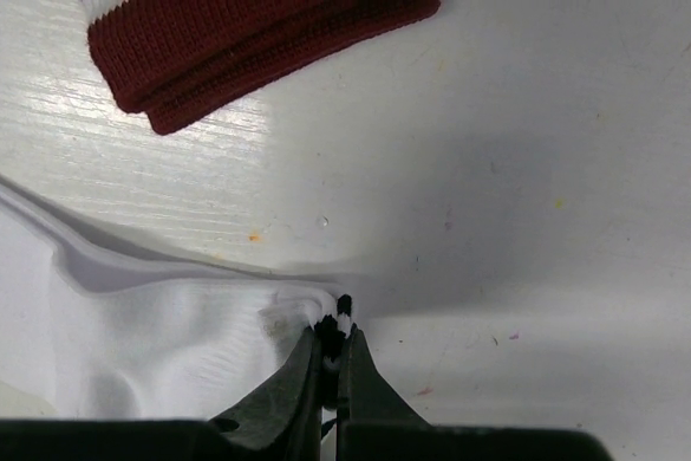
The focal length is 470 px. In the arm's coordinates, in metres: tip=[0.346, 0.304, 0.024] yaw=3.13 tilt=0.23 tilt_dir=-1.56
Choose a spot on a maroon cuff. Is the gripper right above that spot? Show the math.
Maroon cuff: at (238, 47)
Going straight down, the gripper lands at: (336, 322)
Offset right in the image ~ -0.017 m
Offset up in the image ~ 0.087 m
Image right, in the arm's axes = (cos(yaw), sin(yaw)) = (cos(3.13), sin(3.13)) = (-1.000, 0.012)
Image up, in the arm's axes = (-sin(yaw), cos(yaw)) = (-0.012, -1.000)
Move = offset right * image right + offset up * image up = -0.017 * (-1.000, 0.012) + 0.087 * (-0.012, -1.000) = (0.016, -0.087) m
Goal = tip + move = (0.346, 0.304) + (0.016, -0.087) = (0.362, 0.217) m
Distance to move = sqrt(0.016**2 + (-0.087)**2) = 0.088 m
Lined up (within 0.02 m)? 0.088 >= 0.02, so no
